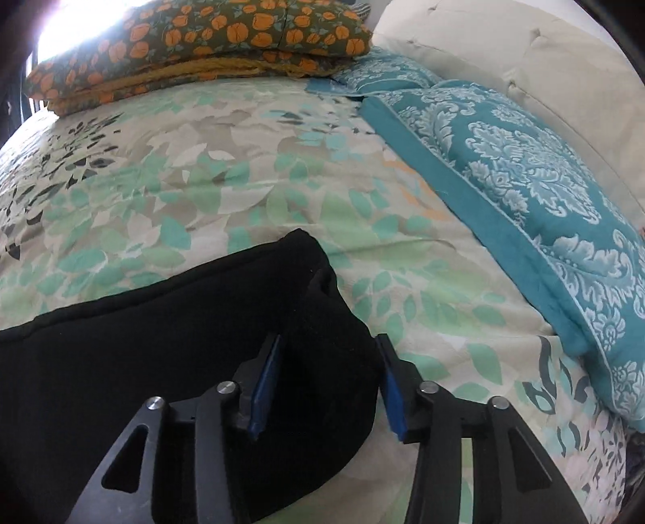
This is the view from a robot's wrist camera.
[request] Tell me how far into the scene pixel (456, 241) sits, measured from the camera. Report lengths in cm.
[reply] 20.2 cm
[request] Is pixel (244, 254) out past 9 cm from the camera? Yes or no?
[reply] yes
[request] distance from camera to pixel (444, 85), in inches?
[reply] 15.0 in
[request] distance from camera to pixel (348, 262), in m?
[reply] 0.158 m
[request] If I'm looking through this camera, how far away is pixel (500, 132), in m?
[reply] 0.236 m
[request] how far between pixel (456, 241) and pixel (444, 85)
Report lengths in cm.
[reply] 45.3 cm
